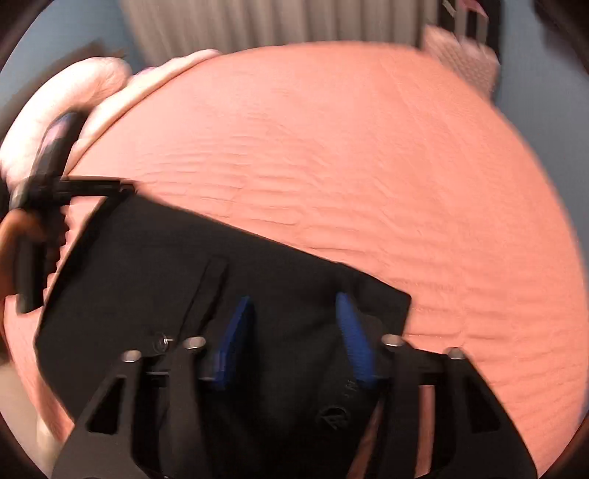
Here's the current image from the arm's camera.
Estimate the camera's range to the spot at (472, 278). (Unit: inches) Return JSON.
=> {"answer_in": 6.3}
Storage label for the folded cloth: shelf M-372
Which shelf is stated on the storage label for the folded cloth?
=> The stated shelf is M-372.
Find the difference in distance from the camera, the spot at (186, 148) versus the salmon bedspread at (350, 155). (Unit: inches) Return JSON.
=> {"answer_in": 2.6}
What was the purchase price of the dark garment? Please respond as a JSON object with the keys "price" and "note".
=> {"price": null, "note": "The price cannot be determined from the photograph."}
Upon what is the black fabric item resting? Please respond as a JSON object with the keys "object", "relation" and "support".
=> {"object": "black fabric item", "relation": "on", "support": "salmon-coloured bedspread"}
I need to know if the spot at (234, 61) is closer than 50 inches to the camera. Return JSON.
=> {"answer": true}
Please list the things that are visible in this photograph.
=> The photograph shows a black cloth item, a salmon-coloured bedspread, black gripper fingers with blue parts, another black device at the left with part of a hand, and a pillow.
